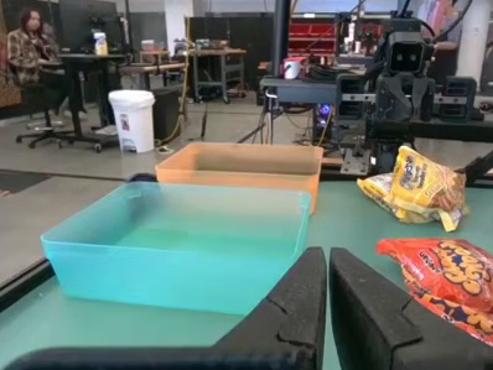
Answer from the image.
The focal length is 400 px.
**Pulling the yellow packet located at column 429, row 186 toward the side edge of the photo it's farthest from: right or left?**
left

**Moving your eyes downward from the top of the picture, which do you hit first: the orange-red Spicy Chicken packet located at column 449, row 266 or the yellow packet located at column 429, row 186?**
the yellow packet

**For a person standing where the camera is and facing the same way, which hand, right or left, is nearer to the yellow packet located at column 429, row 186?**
right

